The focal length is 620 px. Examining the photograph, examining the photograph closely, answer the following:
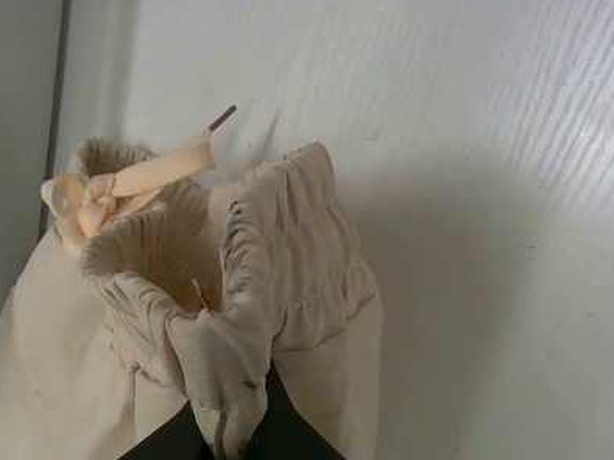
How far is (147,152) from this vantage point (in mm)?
285

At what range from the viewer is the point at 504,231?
0.20 metres

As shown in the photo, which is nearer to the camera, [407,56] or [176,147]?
[407,56]

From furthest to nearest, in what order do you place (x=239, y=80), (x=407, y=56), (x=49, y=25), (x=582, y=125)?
(x=49, y=25)
(x=239, y=80)
(x=407, y=56)
(x=582, y=125)

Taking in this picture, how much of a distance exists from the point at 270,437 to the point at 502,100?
148 millimetres

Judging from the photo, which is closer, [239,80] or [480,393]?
[480,393]

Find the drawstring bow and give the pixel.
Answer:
[98,194]

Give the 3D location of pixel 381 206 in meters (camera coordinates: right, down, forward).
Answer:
(0.027, -0.008, 0.228)

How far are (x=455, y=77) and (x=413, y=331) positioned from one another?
0.09 metres

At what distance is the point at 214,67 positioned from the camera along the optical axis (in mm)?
274

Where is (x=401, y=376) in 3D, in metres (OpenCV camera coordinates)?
(0.035, 0.054, 0.226)

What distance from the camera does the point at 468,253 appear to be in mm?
210

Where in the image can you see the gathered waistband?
[232,364]

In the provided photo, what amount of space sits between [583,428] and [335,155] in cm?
12.7

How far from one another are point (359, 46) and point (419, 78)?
2.8cm

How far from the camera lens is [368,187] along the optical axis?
23.1cm

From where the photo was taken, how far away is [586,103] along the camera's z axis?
0.19 metres

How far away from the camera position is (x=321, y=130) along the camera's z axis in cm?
24.2

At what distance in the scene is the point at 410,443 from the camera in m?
0.22
